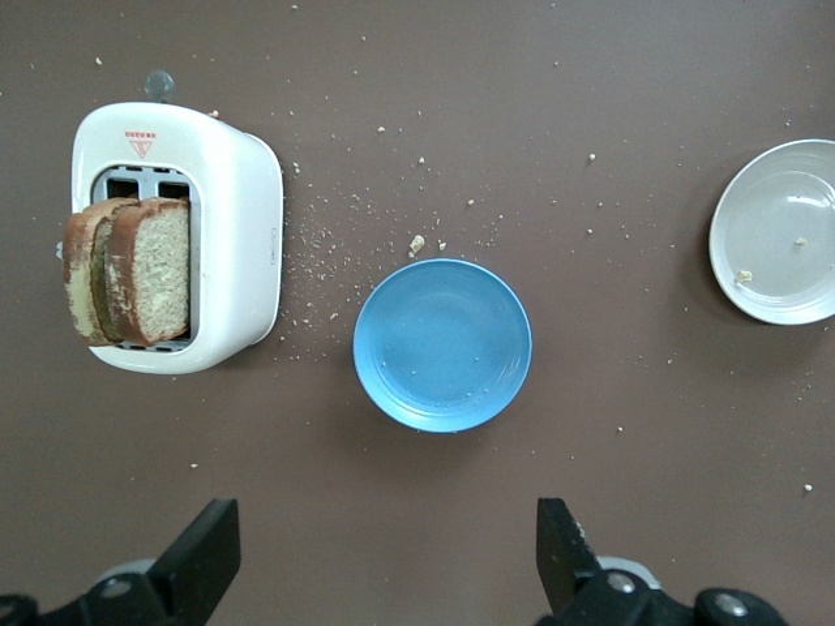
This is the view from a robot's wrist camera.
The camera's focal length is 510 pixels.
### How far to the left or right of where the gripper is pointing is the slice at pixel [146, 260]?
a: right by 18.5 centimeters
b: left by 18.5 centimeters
b

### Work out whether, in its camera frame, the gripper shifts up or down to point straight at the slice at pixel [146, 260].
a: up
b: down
a

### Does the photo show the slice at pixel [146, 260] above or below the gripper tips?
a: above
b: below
a

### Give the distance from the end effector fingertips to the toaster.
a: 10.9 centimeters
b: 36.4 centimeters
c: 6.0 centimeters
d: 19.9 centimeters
b

